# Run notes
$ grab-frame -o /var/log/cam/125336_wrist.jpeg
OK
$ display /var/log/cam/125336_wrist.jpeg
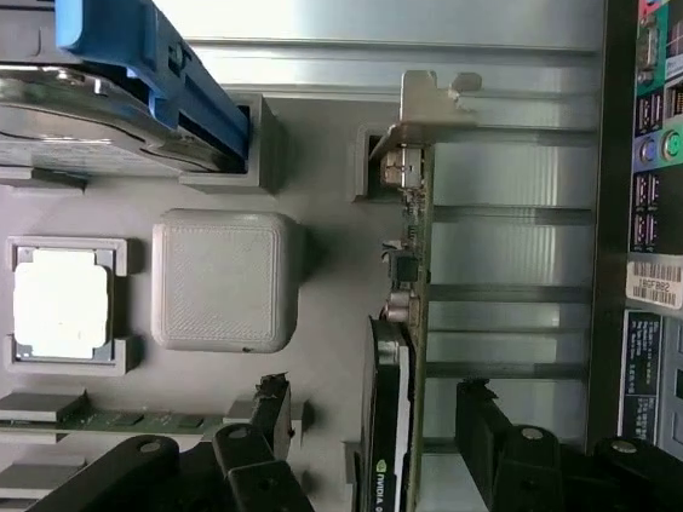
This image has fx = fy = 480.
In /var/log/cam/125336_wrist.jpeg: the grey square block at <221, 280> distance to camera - 0.094 m
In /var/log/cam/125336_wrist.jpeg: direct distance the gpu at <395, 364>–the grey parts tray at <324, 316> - 0.081 m
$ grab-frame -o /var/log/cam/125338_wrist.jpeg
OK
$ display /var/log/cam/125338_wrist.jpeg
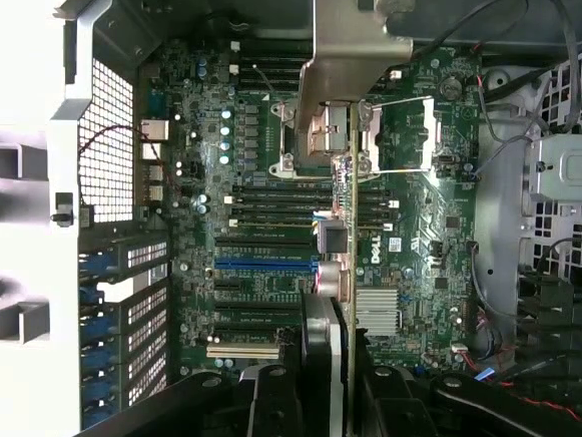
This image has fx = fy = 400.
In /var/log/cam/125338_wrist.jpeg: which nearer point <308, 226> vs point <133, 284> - Point <133, 284>
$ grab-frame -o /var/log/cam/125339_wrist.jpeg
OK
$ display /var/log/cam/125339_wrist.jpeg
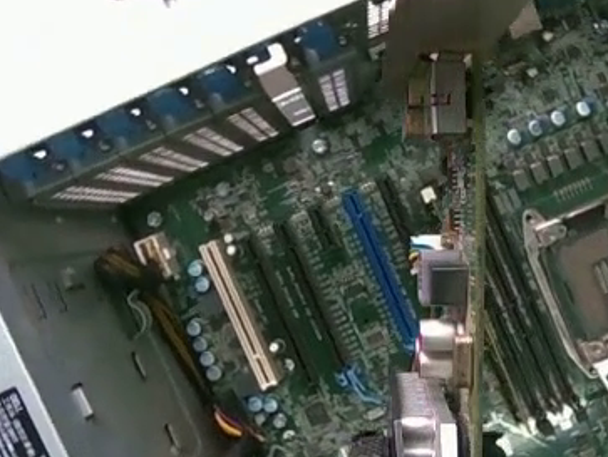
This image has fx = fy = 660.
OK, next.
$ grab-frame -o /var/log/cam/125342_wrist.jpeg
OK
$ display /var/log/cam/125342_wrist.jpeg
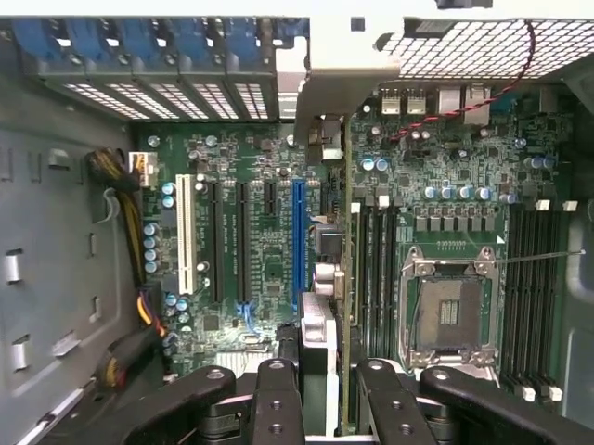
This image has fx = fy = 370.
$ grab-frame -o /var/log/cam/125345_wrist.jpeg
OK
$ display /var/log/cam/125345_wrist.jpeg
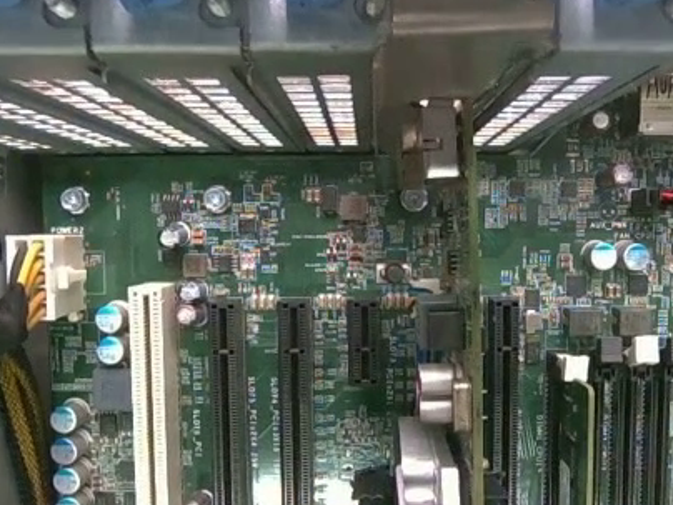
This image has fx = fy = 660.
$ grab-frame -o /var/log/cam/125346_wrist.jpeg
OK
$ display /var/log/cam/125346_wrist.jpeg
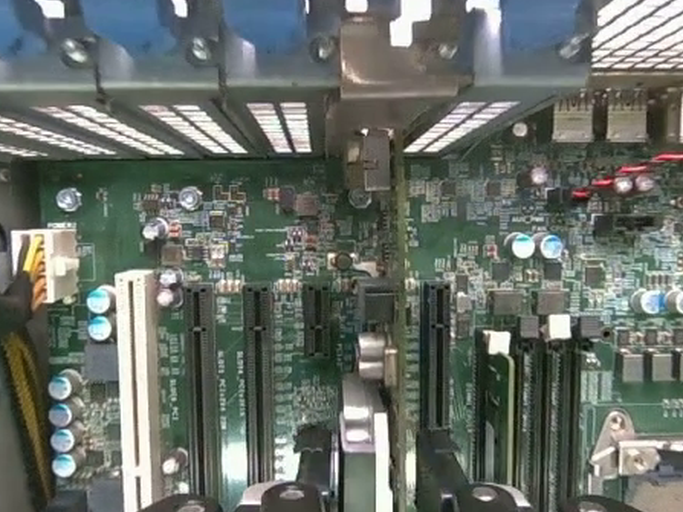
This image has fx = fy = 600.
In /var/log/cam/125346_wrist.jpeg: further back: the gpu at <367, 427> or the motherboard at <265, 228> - The motherboard
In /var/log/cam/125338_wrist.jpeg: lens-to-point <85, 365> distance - 0.249 m
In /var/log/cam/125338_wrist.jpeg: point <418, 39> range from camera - 0.355 m
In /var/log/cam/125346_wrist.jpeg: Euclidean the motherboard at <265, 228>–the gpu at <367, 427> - 0.087 m
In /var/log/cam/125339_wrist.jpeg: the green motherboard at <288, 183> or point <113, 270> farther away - The green motherboard at <288, 183>
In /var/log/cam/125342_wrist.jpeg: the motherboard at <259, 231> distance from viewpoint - 0.272 m
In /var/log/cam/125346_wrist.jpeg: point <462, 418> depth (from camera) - 0.215 m
